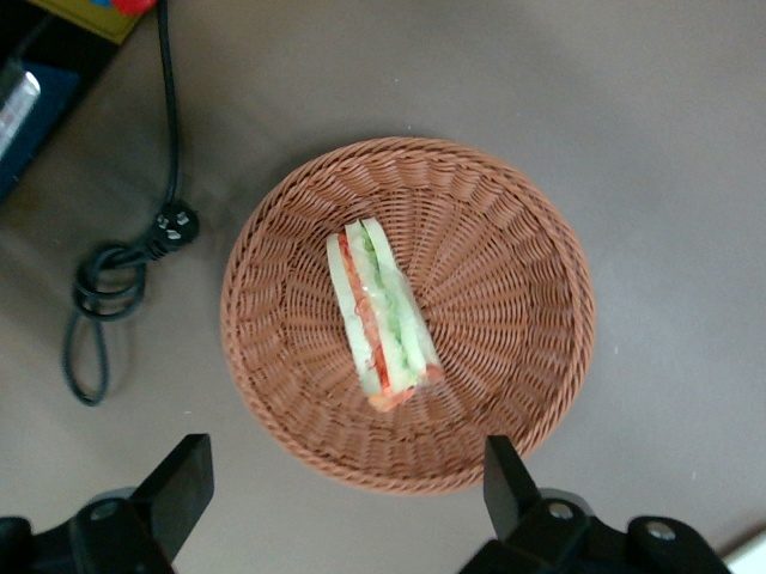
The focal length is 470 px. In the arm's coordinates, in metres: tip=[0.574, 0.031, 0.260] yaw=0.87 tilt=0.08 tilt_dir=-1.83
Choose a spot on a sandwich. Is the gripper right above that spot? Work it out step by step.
Sandwich: pixel (381, 318)
Going straight down, the gripper lands at: (383, 324)
Gap right in the picture ~ -0.002 m
Gap up in the picture ~ 0.002 m
Picture right, in the arm's axes = (cos(yaw), sin(yaw)) = (cos(0.87), sin(0.87)) = (0.645, 0.764)
Picture up, in the arm's axes = (-sin(yaw), cos(yaw)) = (-0.764, 0.645)
Move = gap right * picture right + gap up * picture up = -0.002 * (0.645, 0.764) + 0.002 * (-0.764, 0.645) = (-0.003, 0.000) m
Target = tip + move = (0.574, 0.031) + (-0.003, 0.000) = (0.571, 0.031) m
Distance to move = sqrt((-0.003)**2 + 0.000**2) = 0.003 m
Lined up (within 0.02 m)? 0.003 < 0.02, so yes
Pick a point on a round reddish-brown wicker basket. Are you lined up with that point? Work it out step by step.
Round reddish-brown wicker basket: pixel (503, 238)
Going straight down, the gripper lands at: (383, 324)
Gap right in the picture ~ 0.095 m
Gap up in the picture ~ 0.050 m
Picture right, in the arm's axes = (cos(yaw), sin(yaw)) = (cos(0.87), sin(0.87)) = (0.645, 0.764)
Picture up, in the arm's axes = (-sin(yaw), cos(yaw)) = (-0.764, 0.645)
Move = gap right * picture right + gap up * picture up = 0.095 * (0.645, 0.764) + 0.050 * (-0.764, 0.645) = (0.023, 0.105) m
Target = tip + move = (0.574, 0.031) + (0.023, 0.105) = (0.597, 0.136) m
Distance to move = sqrt(0.023**2 + 0.105**2) = 0.107 m
Lined up (within 0.02 m)? 0.107 >= 0.02, so no
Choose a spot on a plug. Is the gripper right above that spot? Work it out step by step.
Plug: pixel (176, 225)
Going straight down, the gripper lands at: (383, 324)
Gap right in the picture ~ -0.180 m
Gap up in the picture ~ 0.064 m
Picture right, in the arm's axes = (cos(yaw), sin(yaw)) = (cos(0.87), sin(0.87)) = (0.645, 0.764)
Picture up, in the arm's axes = (-sin(yaw), cos(yaw)) = (-0.764, 0.645)
Move = gap right * picture right + gap up * picture up = -0.180 * (0.645, 0.764) + 0.064 * (-0.764, 0.645) = (-0.165, -0.096) m
Target = tip + move = (0.574, 0.031) + (-0.165, -0.096) = (0.409, -0.065) m
Distance to move = sqrt((-0.165)**2 + (-0.096)**2) = 0.191 m
Lined up (within 0.02 m)? 0.191 >= 0.02, so no
